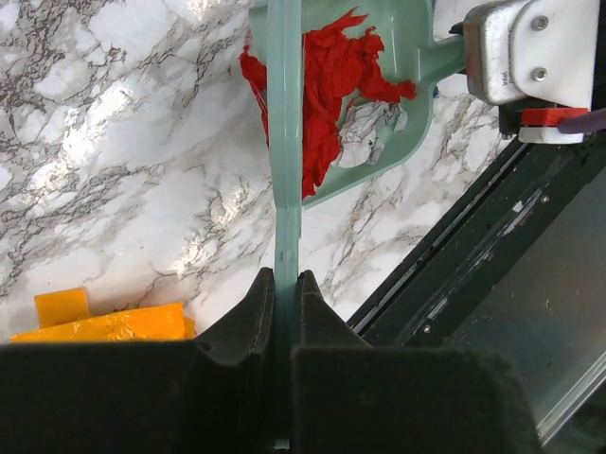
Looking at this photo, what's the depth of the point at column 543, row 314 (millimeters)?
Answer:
592 millimeters or so.
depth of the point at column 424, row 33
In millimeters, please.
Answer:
About 268 millimeters.
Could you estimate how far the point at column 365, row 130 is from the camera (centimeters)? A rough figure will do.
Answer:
Somewhere near 29 centimeters.
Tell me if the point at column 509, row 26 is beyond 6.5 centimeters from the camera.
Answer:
yes
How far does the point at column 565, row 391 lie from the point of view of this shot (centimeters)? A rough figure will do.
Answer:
I'd say 70 centimeters.
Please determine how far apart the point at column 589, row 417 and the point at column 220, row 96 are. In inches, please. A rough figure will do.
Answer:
About 38 inches.
